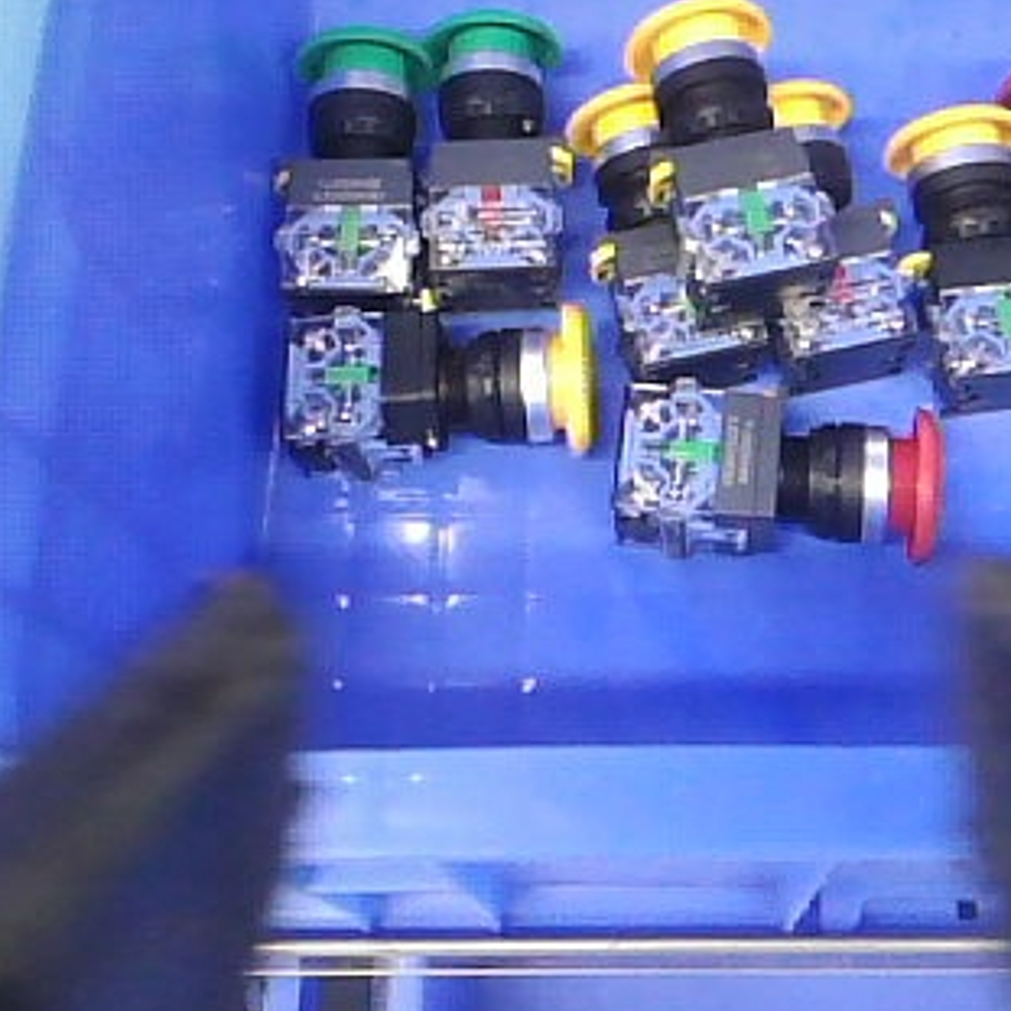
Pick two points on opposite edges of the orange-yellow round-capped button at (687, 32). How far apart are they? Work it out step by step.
Actual span ≈ 3.6 cm
Edges: (625, 49), (763, 13)
Apparent span = √((763 - 625)² + (49 - 13)²) = 143 px
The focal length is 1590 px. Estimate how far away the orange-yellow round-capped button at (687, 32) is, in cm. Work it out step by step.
Depth = focal length · actual span / apparent span = 1590 · 3.6 / 143 = 40.0 cm
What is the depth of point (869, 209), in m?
0.41
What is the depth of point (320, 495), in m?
0.40
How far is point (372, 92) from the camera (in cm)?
42.3
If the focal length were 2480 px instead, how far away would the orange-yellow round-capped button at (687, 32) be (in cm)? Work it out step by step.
Depth = focal length · actual span / apparent span = 2480 · 3.6 / 143 = 62.4 cm
